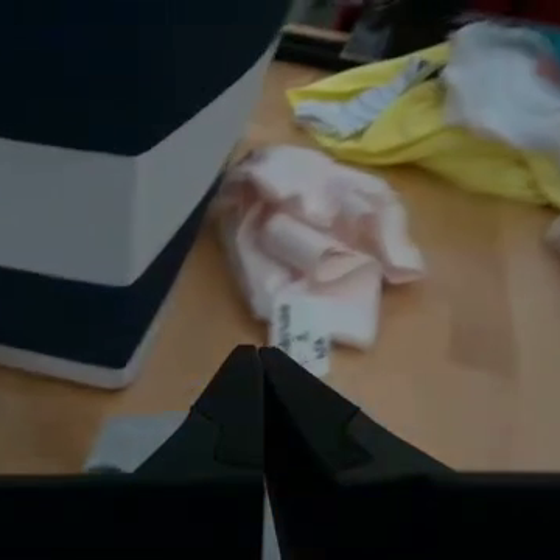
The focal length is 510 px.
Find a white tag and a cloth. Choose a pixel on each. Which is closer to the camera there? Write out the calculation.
White tag: at (297, 335), depth ≈ 31.4 cm
Cloth: at (311, 212), depth ≈ 35.1 cm
Compare the depths: 31.4 < 35.1
Answer: white tag
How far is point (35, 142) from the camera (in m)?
0.170
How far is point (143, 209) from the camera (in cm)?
19.1
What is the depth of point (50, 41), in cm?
14.3
